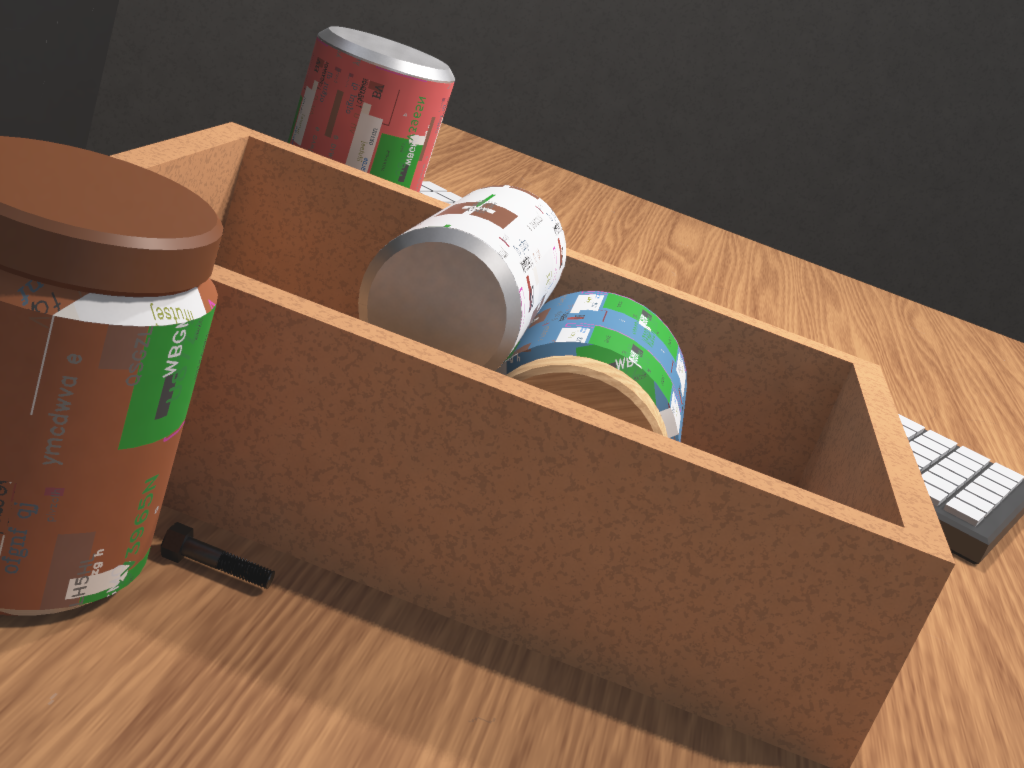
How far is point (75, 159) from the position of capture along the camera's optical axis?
13.17 inches

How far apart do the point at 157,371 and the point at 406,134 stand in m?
0.30

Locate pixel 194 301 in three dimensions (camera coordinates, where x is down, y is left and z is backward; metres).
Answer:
(-0.020, 0.078, -0.319)

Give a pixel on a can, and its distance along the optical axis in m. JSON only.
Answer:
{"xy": [468, 275], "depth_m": 0.404}

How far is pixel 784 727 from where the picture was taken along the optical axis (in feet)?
1.27

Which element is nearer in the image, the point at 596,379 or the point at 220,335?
the point at 220,335

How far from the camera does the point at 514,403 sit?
371mm

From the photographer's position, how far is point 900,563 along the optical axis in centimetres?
36.7

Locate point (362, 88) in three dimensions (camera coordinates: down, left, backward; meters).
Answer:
(-0.131, 0.066, -0.573)

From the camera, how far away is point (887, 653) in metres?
0.38

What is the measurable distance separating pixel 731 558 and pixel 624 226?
679 millimetres

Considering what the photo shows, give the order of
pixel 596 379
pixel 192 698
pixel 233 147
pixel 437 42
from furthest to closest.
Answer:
1. pixel 437 42
2. pixel 233 147
3. pixel 596 379
4. pixel 192 698

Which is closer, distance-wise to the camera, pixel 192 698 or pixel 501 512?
pixel 192 698

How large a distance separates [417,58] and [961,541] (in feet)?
1.09

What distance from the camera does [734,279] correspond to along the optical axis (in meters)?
0.98

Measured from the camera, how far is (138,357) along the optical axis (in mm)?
305

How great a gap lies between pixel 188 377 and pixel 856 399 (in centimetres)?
28.2

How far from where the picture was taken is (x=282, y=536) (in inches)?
15.60
